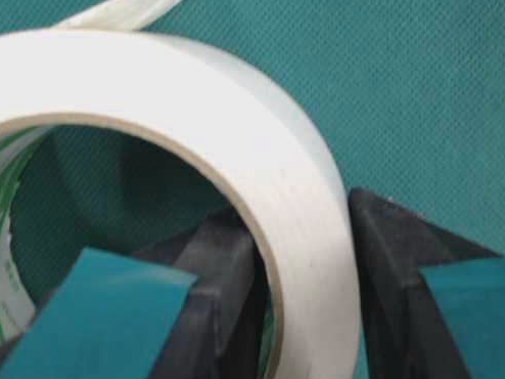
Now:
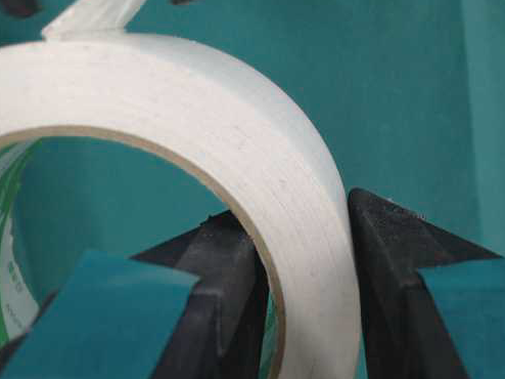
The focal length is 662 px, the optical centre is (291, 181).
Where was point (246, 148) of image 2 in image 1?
moved
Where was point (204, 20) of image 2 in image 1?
out of view
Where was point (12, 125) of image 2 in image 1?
moved
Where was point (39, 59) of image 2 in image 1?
moved
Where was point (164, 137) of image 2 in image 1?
moved
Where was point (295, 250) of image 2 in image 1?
moved
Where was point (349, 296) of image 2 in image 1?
moved
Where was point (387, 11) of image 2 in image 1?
out of view
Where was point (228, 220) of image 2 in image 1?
on the gripper
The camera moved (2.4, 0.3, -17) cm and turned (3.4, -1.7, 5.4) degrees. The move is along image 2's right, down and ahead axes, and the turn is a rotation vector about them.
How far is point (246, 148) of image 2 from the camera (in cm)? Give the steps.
In image 1: it moved, so can't triangulate
Depth by eye ~ 11.3 cm
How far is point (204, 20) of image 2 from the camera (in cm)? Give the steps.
In image 1: out of view, so can't triangulate
Depth by eye ~ 32.9 cm
